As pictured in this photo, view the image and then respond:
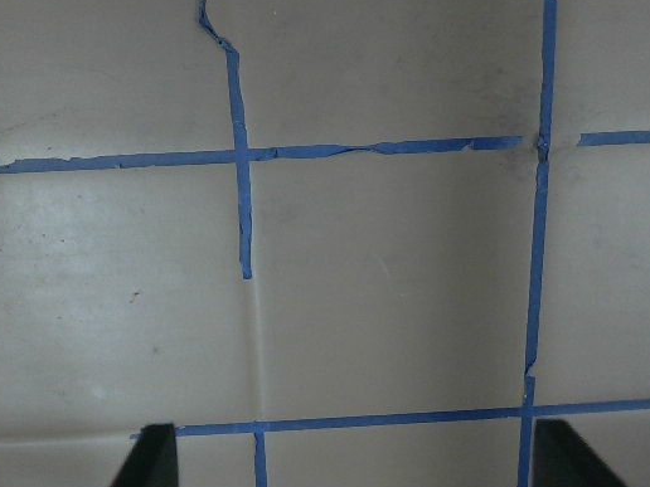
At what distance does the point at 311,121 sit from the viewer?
0.451 meters

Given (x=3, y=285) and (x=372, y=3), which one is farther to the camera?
(x=3, y=285)

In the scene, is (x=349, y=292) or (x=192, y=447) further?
(x=192, y=447)

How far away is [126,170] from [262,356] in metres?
0.191

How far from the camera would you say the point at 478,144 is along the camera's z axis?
0.463 metres

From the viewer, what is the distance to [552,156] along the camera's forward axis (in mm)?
470

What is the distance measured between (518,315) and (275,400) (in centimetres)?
22.1

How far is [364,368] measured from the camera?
1.677 ft

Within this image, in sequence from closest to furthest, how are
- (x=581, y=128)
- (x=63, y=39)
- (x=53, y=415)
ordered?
(x=63, y=39)
(x=581, y=128)
(x=53, y=415)

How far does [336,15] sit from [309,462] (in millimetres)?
382

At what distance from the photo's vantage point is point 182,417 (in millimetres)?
514

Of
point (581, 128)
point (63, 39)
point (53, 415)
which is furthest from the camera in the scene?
point (53, 415)

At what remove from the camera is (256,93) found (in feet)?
1.453

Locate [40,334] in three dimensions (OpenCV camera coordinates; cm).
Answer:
(-23.7, 7.6, 48.6)

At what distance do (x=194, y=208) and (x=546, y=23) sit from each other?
0.305m

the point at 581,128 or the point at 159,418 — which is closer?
the point at 581,128

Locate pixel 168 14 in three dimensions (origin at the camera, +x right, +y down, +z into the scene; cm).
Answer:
(-11.6, -16.9, 42.4)

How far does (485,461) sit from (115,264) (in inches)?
14.61

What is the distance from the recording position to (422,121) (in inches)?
17.96

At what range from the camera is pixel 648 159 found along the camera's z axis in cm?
47.5

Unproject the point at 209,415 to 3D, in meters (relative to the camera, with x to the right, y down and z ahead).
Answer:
(-0.101, 0.151, 0.516)

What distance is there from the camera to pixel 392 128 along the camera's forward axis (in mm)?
456

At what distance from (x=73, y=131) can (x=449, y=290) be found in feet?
1.071
